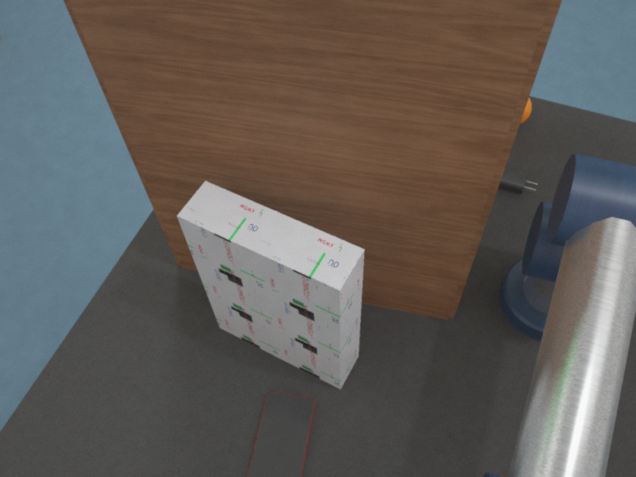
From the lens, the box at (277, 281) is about 662 mm away.
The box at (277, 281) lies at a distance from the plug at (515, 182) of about 511 mm.
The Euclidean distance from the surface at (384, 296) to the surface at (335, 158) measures 288 mm.
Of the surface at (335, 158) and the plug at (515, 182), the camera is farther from the plug at (515, 182).
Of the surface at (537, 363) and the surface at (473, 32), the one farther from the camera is the surface at (537, 363).
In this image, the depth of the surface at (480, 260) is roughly 943 mm.
